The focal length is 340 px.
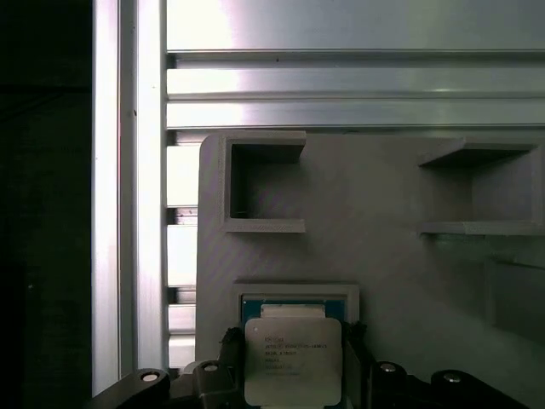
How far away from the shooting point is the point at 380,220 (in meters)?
0.17

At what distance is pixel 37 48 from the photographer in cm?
101.1

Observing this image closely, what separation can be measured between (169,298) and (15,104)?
1.14 meters

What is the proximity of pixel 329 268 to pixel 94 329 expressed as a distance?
0.12 m

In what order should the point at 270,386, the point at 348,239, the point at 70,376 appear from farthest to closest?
the point at 70,376, the point at 348,239, the point at 270,386

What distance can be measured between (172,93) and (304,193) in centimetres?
8.6

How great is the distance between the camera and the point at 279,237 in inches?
6.51

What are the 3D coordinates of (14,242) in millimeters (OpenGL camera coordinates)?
(-767, -99, -994)

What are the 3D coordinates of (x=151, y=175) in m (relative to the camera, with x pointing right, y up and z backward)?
(-0.061, 0.017, -0.172)

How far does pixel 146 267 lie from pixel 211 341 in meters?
0.05

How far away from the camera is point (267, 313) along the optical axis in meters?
0.15

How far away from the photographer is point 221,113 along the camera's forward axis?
17.4 cm

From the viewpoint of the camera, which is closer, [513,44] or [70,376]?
[513,44]

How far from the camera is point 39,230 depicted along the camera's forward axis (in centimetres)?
99.7

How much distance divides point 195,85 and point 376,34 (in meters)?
0.10

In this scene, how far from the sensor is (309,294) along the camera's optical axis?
15.3cm

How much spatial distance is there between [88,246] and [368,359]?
41.25 inches

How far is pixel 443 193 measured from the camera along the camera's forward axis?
0.545 feet

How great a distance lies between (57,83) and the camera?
100.8 centimetres

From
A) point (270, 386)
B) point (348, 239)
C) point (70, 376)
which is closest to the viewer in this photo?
point (270, 386)

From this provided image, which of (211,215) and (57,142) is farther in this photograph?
(57,142)

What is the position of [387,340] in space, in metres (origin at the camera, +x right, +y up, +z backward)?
(0.057, -0.064, -0.164)

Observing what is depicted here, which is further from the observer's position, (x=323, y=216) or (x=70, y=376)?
(x=70, y=376)
